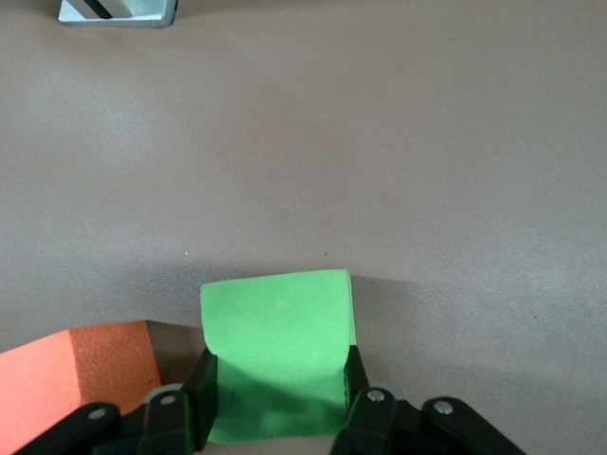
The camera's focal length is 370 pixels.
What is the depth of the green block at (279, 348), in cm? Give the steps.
Real span ≈ 6.1 cm
Opposite edges: (275, 276), (284, 436)
Span in pixels = √((284 − 275)² + (436 − 276)²) = 160 px
Depth = focal length × real span ÷ span in pixels = 370 × 6.1 ÷ 160 = 14.1 cm
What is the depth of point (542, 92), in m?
0.196
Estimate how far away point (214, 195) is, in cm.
21.7
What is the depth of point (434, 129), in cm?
20.2
